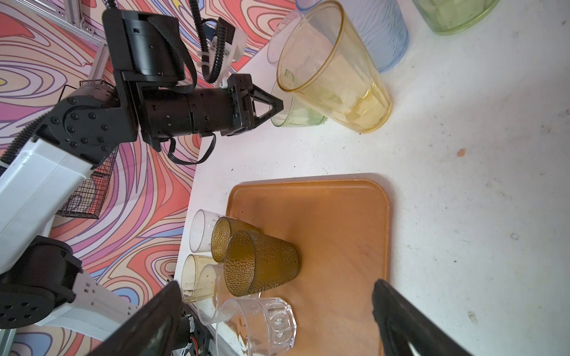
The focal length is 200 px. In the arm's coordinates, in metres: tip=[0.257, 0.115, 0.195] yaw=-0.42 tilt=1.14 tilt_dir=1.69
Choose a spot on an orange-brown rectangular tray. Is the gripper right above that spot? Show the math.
Orange-brown rectangular tray: at (331, 217)
Where the gripper would land: (403, 279)
Error right in the picture ~ -0.074 m
Error up in the picture ~ 0.075 m
Picture right, in the arm's axes = (cos(yaw), sin(yaw)) = (cos(-0.42), sin(-0.42)) = (0.913, -0.408)
Picture up, in the arm's axes = (-sin(yaw), cos(yaw)) = (0.408, 0.913)
Move = error right * picture right + error up * picture up = -0.074 * (0.913, -0.408) + 0.075 * (0.408, 0.913) = (-0.037, 0.099) m
Goal = tip + move = (0.257, 0.115) + (-0.037, 0.099) = (0.220, 0.214) m
Distance to move = sqrt((-0.037)**2 + 0.099**2) = 0.106 m
Lined up (within 0.02 m)? 0.106 >= 0.02, so no
